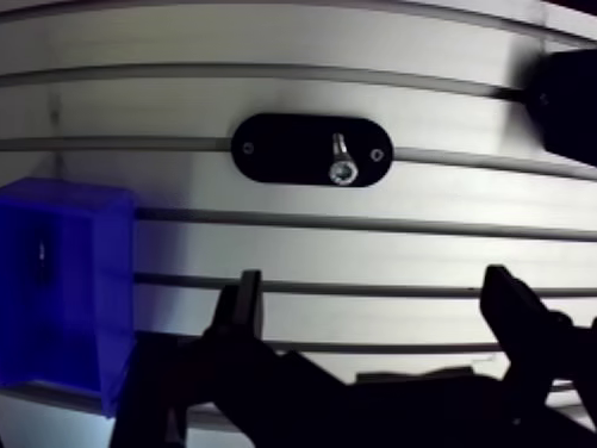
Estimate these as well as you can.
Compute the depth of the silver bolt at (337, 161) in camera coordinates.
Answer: About 25 centimetres.
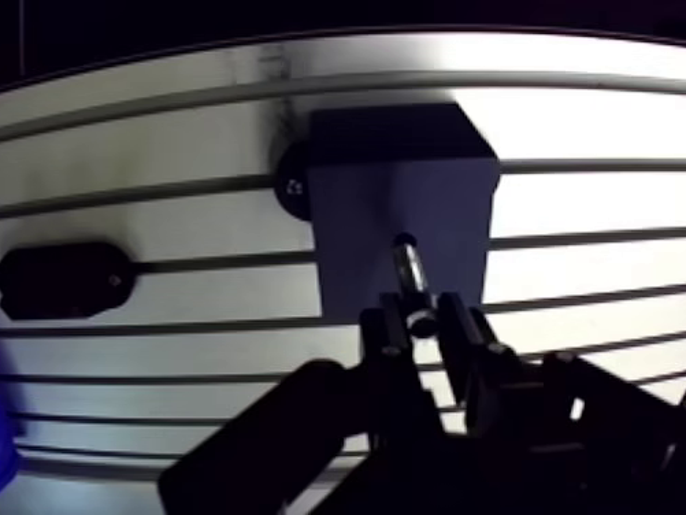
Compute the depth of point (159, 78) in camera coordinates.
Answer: About 24 centimetres.
